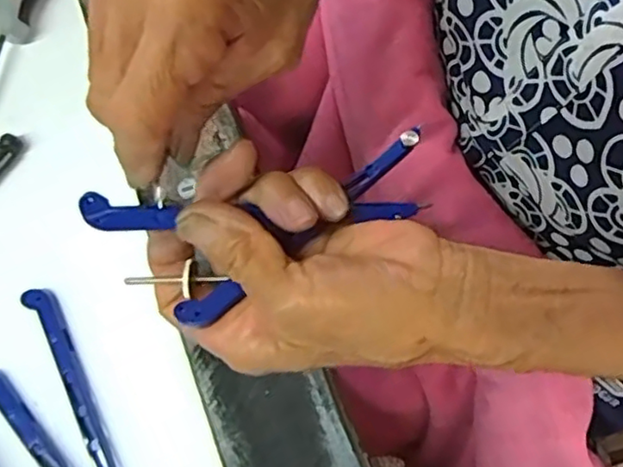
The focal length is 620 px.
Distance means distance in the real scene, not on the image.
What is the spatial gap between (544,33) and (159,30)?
16.4 centimetres

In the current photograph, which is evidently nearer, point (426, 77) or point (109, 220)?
point (109, 220)

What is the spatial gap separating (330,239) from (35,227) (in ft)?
0.521

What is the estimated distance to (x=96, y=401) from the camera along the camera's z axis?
0.957ft

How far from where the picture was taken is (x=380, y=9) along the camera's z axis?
0.338m

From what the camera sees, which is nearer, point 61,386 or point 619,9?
point 619,9

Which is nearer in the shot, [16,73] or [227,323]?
[227,323]

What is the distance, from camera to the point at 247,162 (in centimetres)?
22.0

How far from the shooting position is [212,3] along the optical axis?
0.574 ft

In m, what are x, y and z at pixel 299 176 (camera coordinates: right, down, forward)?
(-0.004, -0.021, 0.228)

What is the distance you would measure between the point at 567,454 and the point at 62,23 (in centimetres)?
36.6

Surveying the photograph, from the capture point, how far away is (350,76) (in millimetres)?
343

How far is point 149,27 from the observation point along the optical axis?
178 millimetres

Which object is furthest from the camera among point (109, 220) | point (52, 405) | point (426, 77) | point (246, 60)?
point (426, 77)

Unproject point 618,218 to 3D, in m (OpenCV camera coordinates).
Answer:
(0.136, -0.007, 0.260)

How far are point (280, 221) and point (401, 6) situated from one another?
178 millimetres

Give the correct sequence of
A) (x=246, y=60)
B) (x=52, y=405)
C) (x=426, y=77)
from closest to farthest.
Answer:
(x=246, y=60), (x=52, y=405), (x=426, y=77)

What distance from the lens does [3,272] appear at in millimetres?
312

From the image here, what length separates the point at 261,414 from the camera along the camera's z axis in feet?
0.892

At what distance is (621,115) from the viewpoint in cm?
22.8

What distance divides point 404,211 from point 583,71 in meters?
0.095

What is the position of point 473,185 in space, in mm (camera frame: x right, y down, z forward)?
(88, -26, 325)

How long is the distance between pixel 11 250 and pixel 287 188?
0.534 feet
